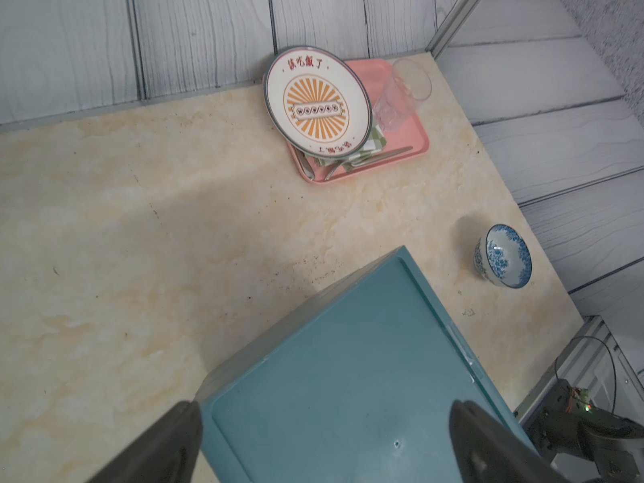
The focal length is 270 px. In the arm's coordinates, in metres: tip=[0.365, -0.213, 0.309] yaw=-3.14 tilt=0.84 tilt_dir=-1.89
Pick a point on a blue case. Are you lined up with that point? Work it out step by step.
Blue case: at (328, 403)
Going straight down, the gripper lands at: (275, 383)
Offset right in the picture ~ 0.034 m
Offset up in the picture ~ -0.012 m
Picture right, in the arm's axes = (cos(yaw), sin(yaw)) = (cos(-3.14), sin(-3.14)) = (-1.000, -0.002)
Picture up, in the arm's axes = (-sin(yaw), cos(yaw)) = (0.002, -1.000)
Move = offset right * picture right + offset up * picture up = 0.034 * (-1.000, -0.002) + (-0.012) * (0.002, -1.000) = (-0.034, 0.012) m
Target = tip + move = (0.365, -0.213) + (-0.034, 0.012) = (0.331, -0.201) m
Distance to move = sqrt((-0.034)**2 + 0.012**2) = 0.036 m
Lined up (within 0.02 m)? 0.036 >= 0.02, so no
